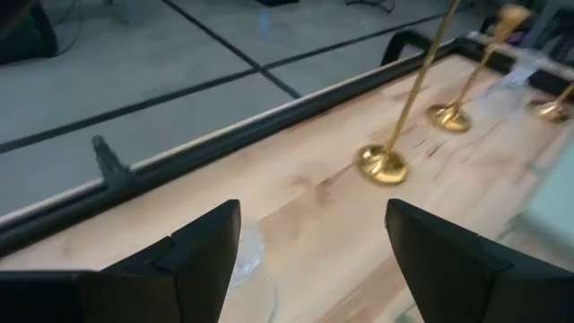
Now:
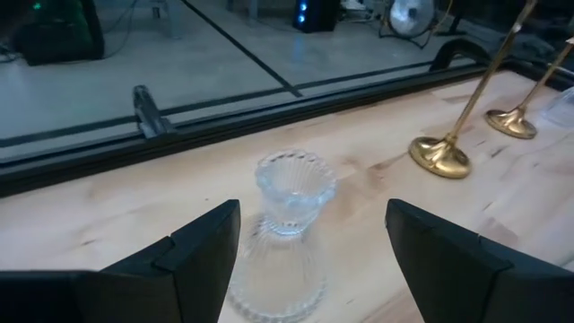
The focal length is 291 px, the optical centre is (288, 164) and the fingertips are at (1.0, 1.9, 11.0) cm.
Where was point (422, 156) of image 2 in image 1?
[365, 167]
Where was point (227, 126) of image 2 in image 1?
[184, 163]
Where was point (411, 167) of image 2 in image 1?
[354, 179]
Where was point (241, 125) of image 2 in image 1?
[198, 159]
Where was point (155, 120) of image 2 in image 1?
[116, 169]
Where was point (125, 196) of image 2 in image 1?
[97, 249]
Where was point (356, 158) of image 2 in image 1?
[306, 176]
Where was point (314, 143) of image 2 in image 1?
[268, 164]
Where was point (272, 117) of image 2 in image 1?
[228, 145]
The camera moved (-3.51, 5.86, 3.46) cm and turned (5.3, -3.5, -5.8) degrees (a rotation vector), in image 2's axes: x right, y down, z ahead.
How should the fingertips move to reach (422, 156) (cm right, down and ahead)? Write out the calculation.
Match in image 1: (365, 167)
Lens distortion: small
Without the rotation = (365, 167) rotated by (-5.3, 3.5, 5.8) degrees = (383, 203)
Parallax in y = 203 - 156 = 47 px
Pixels from centre = 203 - 164 = 39 px
Depth = (focal length × move down - pixels from centre × move ahead) / parallax = (291 × 5.86 - 39 × 3.46) / 47 = (1705.26 - 134.94) / 47 = 1570.32 / 47 = 33.4 cm
Right of the camera = (x - centre x) × depth / focal length = (422 - 288) × 33.4 / 291 = 15.4 cm
Down from the camera = (y - centre y) × depth / focal length = (156 - 164) × 33.4 / 291 = -0.9 cm
Offset = (right, down, depth) - fingertips = (15.4, -0.9, 33.4) - (1.0, 1.9, 11.0) = (14.4, -2.8, 22.4) cm
Between the fingers? no
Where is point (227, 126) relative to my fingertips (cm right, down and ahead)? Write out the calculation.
Match in image 1: (184, 163)
Lens distortion: small
Without the rotation = (184, 163) rotated by (-5.3, 3.5, 5.8) degrees = (203, 180)
Parallax in y = 180 - 126 = 54 px
Pixels from centre = 180 - 164 = 16 px
Depth = (focal length × move down - pixels from centre × move ahead) / parallax = (291 × 5.86 - 16 × 3.46) / 54 = (1705.26 - 55.36) / 54 = 1649.9 / 54 = 30.6 cm
Right of the camera = (x - centre x) × depth / focal length = (227 - 288) × 30.6 / 291 = -6.4 cm
Down from the camera = (y - centre y) × depth / focal length = (126 - 164) × 30.6 / 291 = -4.0 cm
Offset = (right, down, depth) - fingertips = (-6.4, -4.0, 30.6) - (1.0, 1.9, 11.0) = (-7.4, -5.9, 19.6) cm
Between the fingers? no
